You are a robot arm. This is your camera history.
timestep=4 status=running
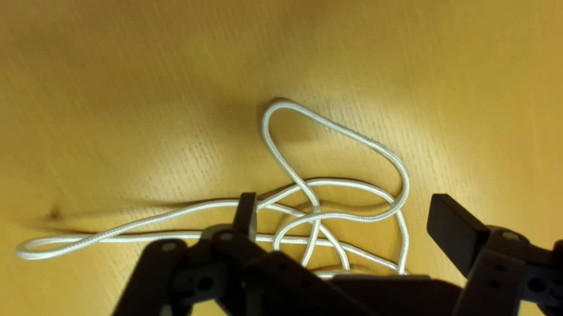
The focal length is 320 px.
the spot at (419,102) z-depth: 287 millimeters
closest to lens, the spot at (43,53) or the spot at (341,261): The spot at (43,53)
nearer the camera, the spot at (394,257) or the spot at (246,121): The spot at (246,121)
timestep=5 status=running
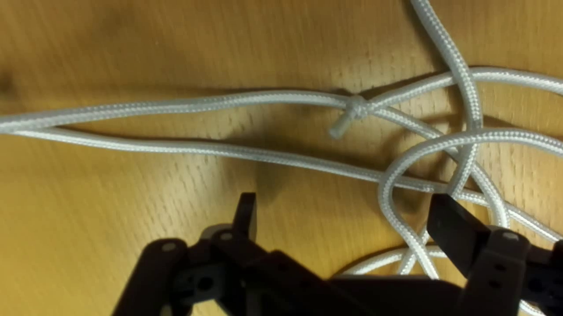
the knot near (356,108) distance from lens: 152 millimeters
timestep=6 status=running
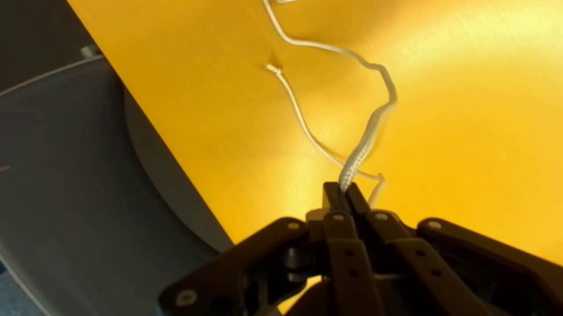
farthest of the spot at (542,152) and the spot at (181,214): The spot at (181,214)
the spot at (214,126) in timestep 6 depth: 522 millimeters
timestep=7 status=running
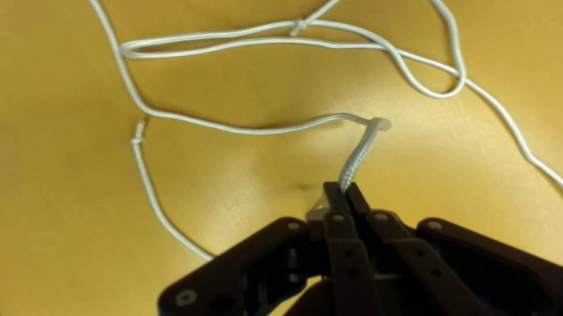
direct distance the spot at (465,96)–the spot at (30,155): 479 millimeters
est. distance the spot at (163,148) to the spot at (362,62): 235 millimeters
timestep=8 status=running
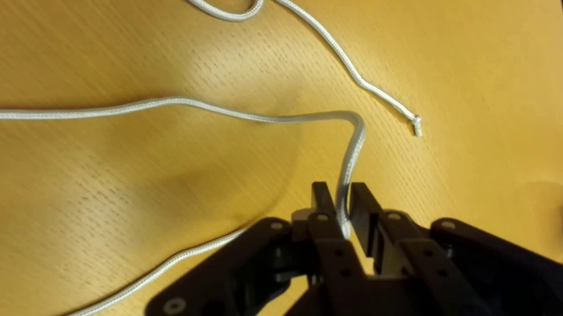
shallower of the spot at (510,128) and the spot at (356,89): The spot at (356,89)
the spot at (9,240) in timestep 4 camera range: 274 millimeters
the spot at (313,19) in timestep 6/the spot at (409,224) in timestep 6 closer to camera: The spot at (313,19) in timestep 6
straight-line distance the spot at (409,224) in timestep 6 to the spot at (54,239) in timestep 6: 538 millimeters
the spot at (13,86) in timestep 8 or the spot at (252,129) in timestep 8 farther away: The spot at (252,129) in timestep 8
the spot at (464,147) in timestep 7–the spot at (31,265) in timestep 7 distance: 509 millimeters
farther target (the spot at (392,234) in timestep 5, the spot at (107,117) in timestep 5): The spot at (392,234) in timestep 5
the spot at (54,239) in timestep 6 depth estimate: 470 millimeters
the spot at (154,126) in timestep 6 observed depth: 540 millimeters
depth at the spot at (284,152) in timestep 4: 285 millimeters
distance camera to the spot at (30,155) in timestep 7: 355 millimeters
